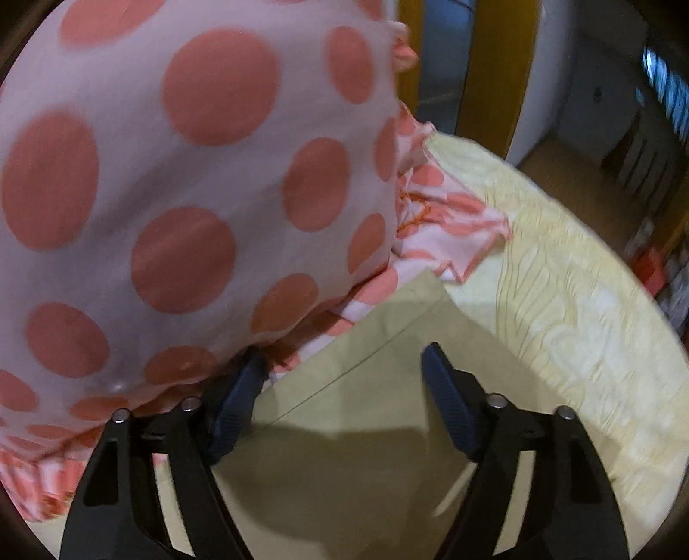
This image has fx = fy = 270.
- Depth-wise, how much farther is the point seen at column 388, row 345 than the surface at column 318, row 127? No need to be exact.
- By about 47 mm.
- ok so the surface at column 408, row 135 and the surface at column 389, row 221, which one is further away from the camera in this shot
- Probably the surface at column 408, row 135.
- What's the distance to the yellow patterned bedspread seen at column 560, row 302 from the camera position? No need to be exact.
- Estimated at 129 mm.
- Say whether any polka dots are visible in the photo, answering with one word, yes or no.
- Yes
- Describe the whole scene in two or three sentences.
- A white or pale pink pillow with large coral-pink dots and a ruffled edge sits on a bed with a pale yellow patterned cover. A piece of khaki fabric lies beside it, with two dark gripper fingers reaching over it from the bottom of the view. In the background there is a wooden frame and a dim area with a brown floor.
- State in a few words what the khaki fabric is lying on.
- The pale yellow patterned bed cover
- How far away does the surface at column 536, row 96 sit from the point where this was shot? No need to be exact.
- 853 mm, roughly.
